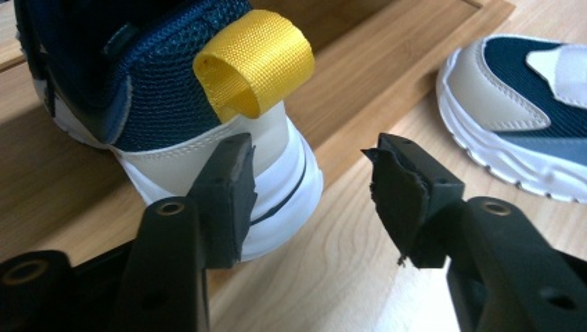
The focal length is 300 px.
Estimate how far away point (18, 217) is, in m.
0.154
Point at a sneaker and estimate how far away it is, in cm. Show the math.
Location: (512, 79)
Edges: (511, 36), (511, 183)
Size in the image = 183 - 36 = 147 px
Real size ≈ 8.7 cm
Distance from the camera = focal length · real size / size in the image = 300 · 8.7 / 147 = 17.8 cm
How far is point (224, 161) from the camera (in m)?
0.089
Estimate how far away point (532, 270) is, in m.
0.054
